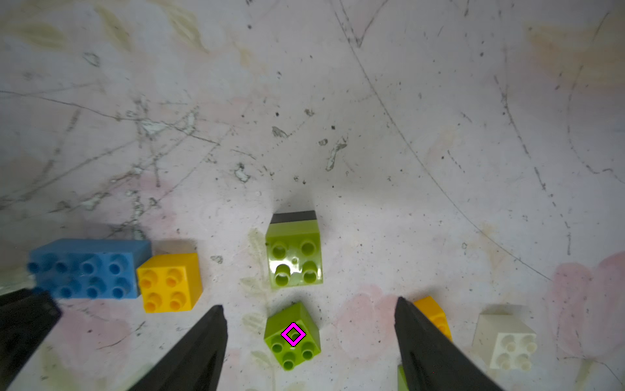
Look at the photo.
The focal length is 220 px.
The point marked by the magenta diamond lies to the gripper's left.
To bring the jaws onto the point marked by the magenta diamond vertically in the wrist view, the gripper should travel 6.6 cm down.
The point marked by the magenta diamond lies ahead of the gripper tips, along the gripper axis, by 3.5 cm.
